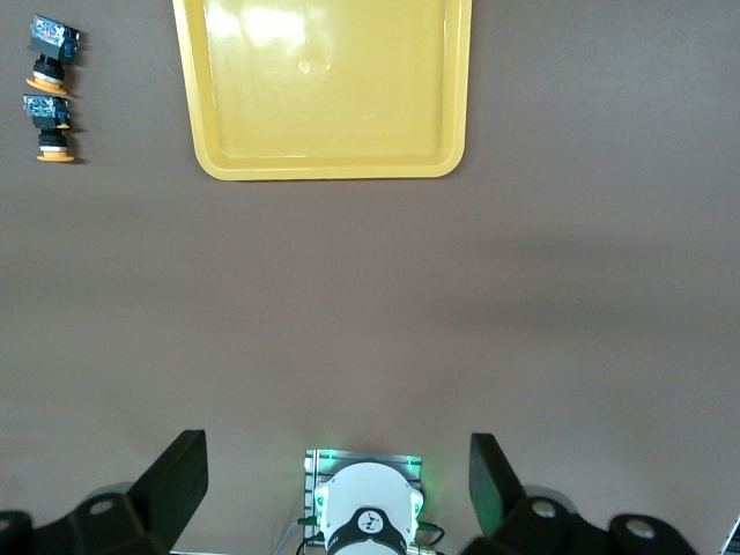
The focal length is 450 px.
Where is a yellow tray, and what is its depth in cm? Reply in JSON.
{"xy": [330, 87], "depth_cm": 55.4}
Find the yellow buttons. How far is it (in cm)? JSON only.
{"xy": [50, 126], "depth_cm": 54.9}
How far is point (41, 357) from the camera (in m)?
0.699
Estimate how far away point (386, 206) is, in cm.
60.5
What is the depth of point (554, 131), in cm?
56.7
